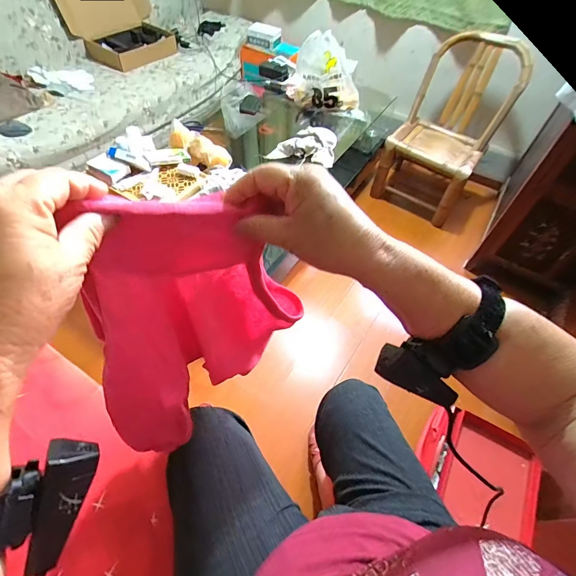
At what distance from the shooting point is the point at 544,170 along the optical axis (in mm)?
1046

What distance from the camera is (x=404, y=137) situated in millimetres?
1754

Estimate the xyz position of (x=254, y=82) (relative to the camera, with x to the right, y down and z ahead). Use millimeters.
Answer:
(-198, -1196, 2039)

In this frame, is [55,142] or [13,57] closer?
[55,142]

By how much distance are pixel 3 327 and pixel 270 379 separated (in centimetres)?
110.4

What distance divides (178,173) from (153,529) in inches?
38.73

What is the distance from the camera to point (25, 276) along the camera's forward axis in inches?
7.26

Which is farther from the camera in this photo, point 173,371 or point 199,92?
point 199,92

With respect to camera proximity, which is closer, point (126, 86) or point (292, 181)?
point (292, 181)

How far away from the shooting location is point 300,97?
59.08 inches

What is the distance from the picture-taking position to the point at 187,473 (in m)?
0.538

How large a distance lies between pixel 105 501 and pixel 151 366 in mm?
352

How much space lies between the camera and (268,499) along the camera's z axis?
49.7 centimetres

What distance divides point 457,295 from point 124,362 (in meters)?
0.302

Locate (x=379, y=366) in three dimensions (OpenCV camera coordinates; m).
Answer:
(0.079, 0.068, 0.303)

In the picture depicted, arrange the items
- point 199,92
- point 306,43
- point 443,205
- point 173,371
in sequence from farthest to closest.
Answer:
1. point 199,92
2. point 443,205
3. point 306,43
4. point 173,371

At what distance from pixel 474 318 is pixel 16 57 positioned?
2.320m

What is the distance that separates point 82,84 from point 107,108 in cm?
29.1

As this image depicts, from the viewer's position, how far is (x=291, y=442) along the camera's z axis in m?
1.182

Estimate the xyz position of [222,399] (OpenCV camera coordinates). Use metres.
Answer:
(-0.228, 0.388, 1.216)

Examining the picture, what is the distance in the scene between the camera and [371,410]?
2.121ft

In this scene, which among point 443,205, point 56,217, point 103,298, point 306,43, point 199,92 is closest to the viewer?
point 56,217

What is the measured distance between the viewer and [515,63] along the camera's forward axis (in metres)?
1.392
